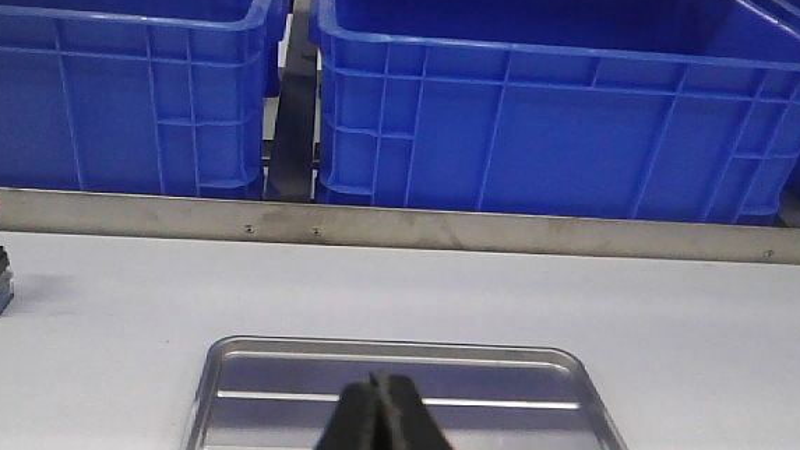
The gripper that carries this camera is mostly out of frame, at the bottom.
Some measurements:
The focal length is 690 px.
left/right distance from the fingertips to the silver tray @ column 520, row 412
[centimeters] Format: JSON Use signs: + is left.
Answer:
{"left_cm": -9}
